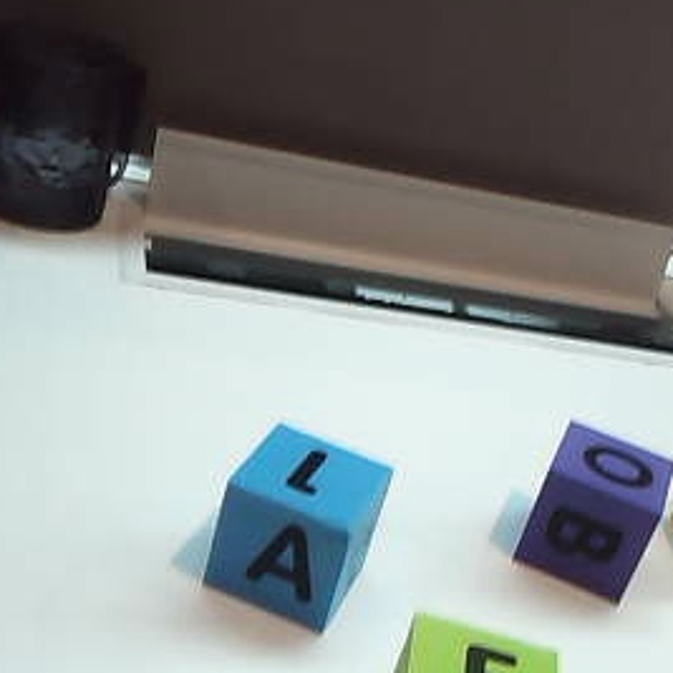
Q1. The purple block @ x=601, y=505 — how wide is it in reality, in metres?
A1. approx. 0.048 metres

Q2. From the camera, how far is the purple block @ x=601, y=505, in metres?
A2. approx. 0.479 metres

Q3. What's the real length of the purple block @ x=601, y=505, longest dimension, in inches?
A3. approx. 2.7 inches

